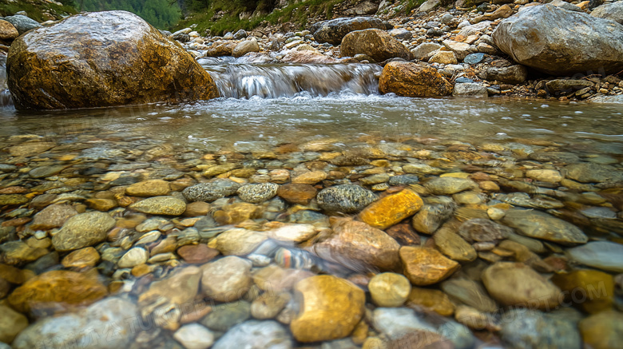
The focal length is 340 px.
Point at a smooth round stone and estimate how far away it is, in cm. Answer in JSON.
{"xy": [211, 190], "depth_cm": 87.6}
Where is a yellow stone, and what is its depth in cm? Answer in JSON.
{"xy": [327, 308], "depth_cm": 51.9}
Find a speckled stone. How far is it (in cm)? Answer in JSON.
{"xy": [345, 198], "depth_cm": 81.5}
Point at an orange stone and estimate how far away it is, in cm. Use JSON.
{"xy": [391, 209], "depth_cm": 75.6}
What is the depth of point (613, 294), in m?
0.513
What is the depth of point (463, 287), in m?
0.559
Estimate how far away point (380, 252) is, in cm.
63.1
